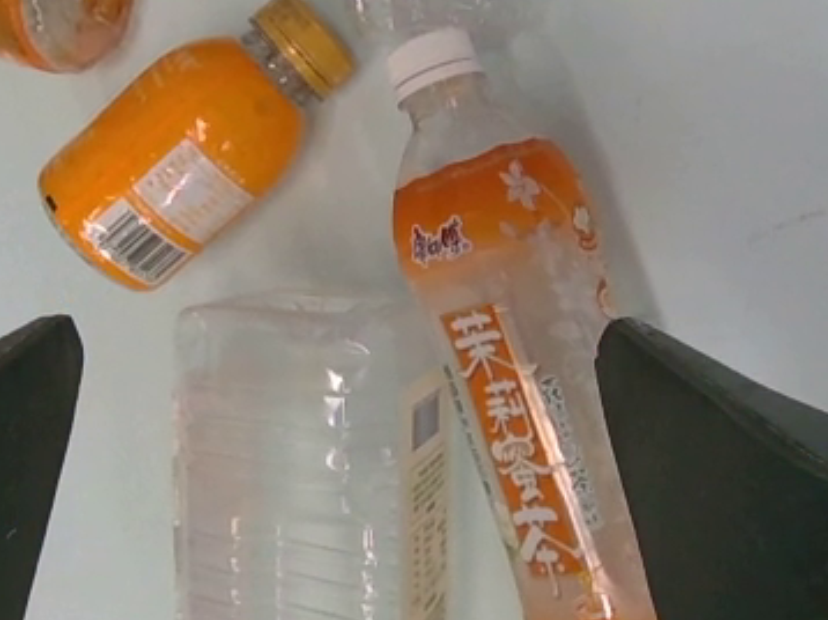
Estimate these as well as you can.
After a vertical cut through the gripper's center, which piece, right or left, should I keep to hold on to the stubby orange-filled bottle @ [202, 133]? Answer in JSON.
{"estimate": "left"}
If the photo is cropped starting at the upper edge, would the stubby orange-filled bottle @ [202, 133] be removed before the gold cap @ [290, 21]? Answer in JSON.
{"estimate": "no"}
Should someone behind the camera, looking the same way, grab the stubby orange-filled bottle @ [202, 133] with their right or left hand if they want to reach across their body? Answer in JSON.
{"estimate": "right"}
